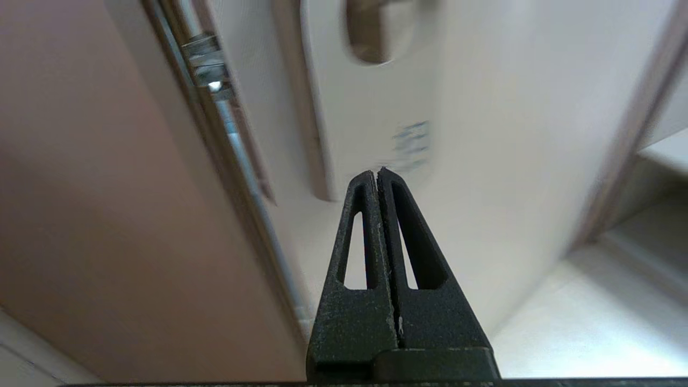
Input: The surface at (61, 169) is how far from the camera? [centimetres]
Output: Approximately 43.4cm
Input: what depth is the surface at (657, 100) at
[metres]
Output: Approximately 0.794m
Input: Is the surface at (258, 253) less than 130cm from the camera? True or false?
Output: True
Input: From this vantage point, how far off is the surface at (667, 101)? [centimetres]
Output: Approximately 79.7cm
